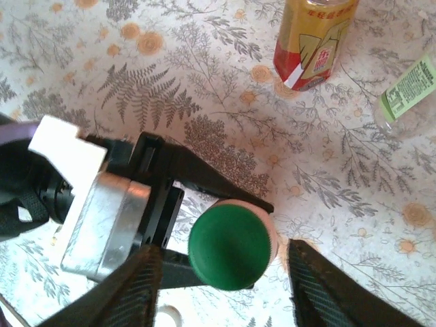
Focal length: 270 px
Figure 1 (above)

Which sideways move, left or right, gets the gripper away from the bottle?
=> left
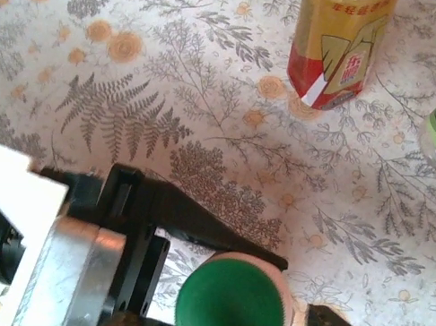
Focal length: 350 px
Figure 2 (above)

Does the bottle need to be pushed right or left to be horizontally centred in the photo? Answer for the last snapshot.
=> left
